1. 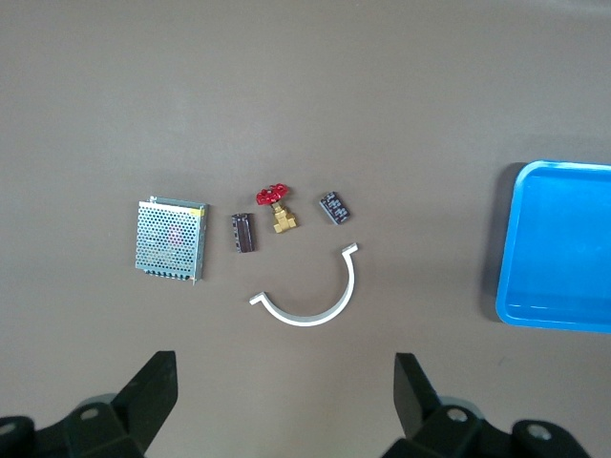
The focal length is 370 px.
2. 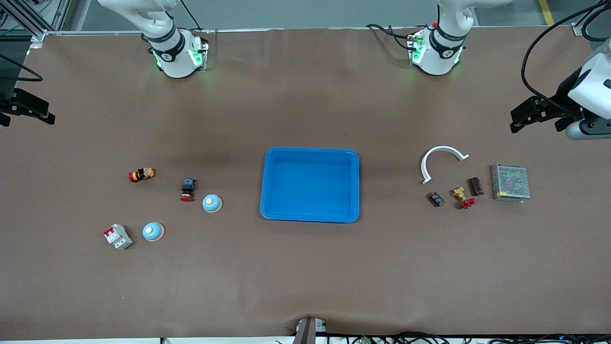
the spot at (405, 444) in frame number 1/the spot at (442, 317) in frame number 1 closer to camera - The spot at (405, 444) in frame number 1.
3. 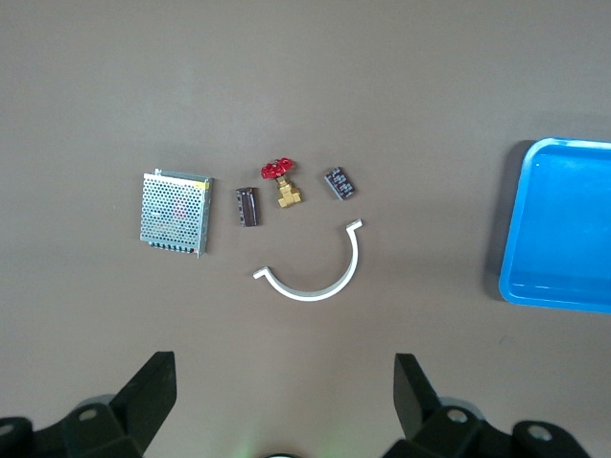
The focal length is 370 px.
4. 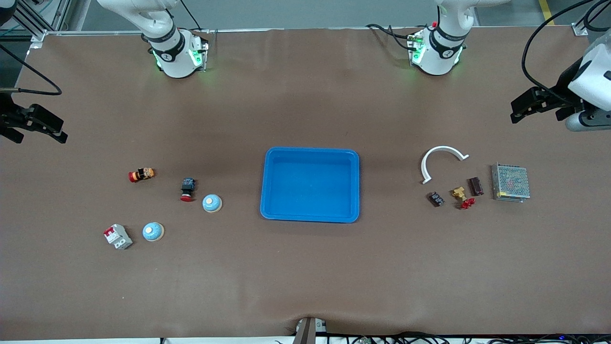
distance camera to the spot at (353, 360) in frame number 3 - 66.3 centimetres.
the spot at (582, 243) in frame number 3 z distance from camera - 59.7 centimetres.
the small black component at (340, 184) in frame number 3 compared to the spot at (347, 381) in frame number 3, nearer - The small black component at (340, 184) in frame number 3.
